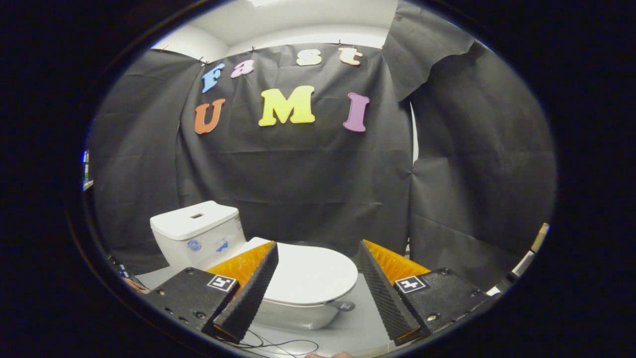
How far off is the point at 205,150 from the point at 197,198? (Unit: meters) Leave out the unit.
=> 0.50
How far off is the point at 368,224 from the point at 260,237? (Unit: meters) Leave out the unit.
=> 0.85
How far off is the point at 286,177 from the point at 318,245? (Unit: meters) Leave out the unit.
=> 0.64
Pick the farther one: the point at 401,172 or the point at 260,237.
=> point at 260,237
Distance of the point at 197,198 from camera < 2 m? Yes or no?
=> Yes.
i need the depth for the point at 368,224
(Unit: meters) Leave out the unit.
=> 1.04
